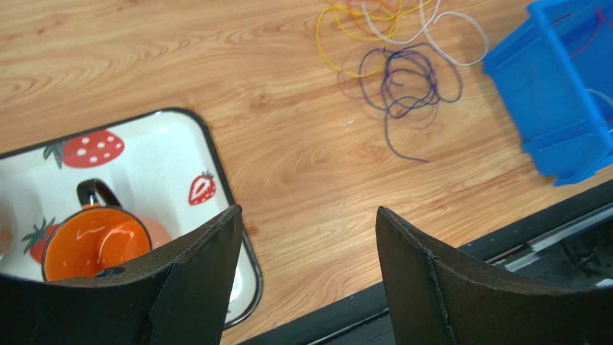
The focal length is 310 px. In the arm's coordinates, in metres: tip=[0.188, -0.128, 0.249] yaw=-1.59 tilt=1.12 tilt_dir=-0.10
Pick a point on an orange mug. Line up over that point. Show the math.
Orange mug: pixel (101, 237)
Spot straight below the gripper: (278, 237)
Offset right in the image ~ -0.192 m
Offset up in the image ~ -0.006 m
Image right, in the arm's axes = (cos(yaw), sin(yaw)) = (cos(-1.59), sin(-1.59)) = (-0.019, -1.000)
Image up, in the arm's axes = (-sin(yaw), cos(yaw)) = (1.000, -0.019)
Move = offset right * image right + offset up * image up = -0.192 * (-0.019, -1.000) + (-0.006) * (1.000, -0.019) = (-0.002, 0.192) m
Target = tip + move = (0.188, -0.128) + (-0.002, 0.192) = (0.186, 0.064) m
Length of the move = sqrt((-0.002)**2 + 0.192**2) = 0.192 m
Lined up to begin with (within 0.02 m)? 0.192 >= 0.02, so no
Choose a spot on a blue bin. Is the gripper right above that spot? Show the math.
Blue bin: pixel (550, 70)
Spot straight below the gripper: (278, 237)
Offset right in the image ~ 0.350 m
Offset up in the image ~ 0.222 m
Image right, in the arm's axes = (cos(yaw), sin(yaw)) = (cos(-1.59), sin(-1.59)) = (-0.019, -1.000)
Image up, in the arm's axes = (-sin(yaw), cos(yaw)) = (1.000, -0.019)
Move = offset right * image right + offset up * image up = 0.350 * (-0.019, -1.000) + 0.222 * (1.000, -0.019) = (0.215, -0.354) m
Target = tip + move = (0.188, -0.128) + (0.215, -0.354) = (0.403, -0.482) m
Length of the move = sqrt(0.215**2 + (-0.354)**2) = 0.414 m
Lined up (within 0.02 m)? 0.414 >= 0.02, so no
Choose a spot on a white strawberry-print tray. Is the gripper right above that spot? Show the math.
White strawberry-print tray: pixel (150, 155)
Spot straight below the gripper: (278, 237)
Offset right in the image ~ -0.159 m
Offset up in the image ~ 0.094 m
Image right, in the arm's axes = (cos(yaw), sin(yaw)) = (cos(-1.59), sin(-1.59)) = (-0.019, -1.000)
Image up, in the arm's axes = (-sin(yaw), cos(yaw)) = (1.000, -0.019)
Move = offset right * image right + offset up * image up = -0.159 * (-0.019, -1.000) + 0.094 * (1.000, -0.019) = (0.097, 0.157) m
Target = tip + move = (0.188, -0.128) + (0.097, 0.157) = (0.285, 0.029) m
Length of the move = sqrt(0.097**2 + 0.157**2) = 0.185 m
Lined up (within 0.02 m)? 0.185 >= 0.02, so no
